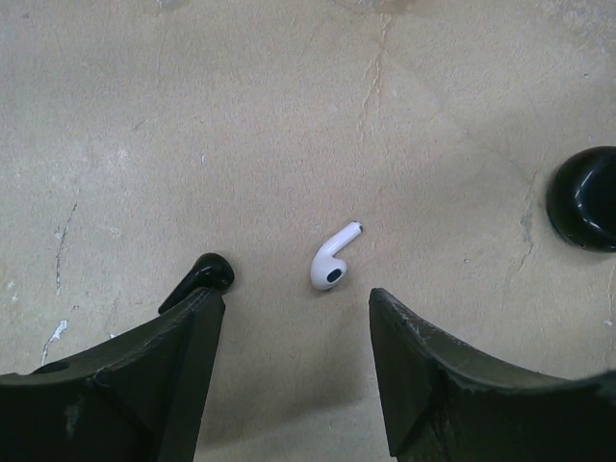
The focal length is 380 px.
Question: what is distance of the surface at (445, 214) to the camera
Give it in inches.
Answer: About 6.8 in from the camera.

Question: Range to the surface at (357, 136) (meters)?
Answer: It's about 0.168 m away.

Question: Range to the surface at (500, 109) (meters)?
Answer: About 0.180 m.

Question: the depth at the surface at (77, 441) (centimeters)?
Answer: Estimated at 5.9 cm.

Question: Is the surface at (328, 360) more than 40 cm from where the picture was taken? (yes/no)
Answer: no

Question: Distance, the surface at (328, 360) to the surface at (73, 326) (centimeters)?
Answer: 10.3 cm or so.

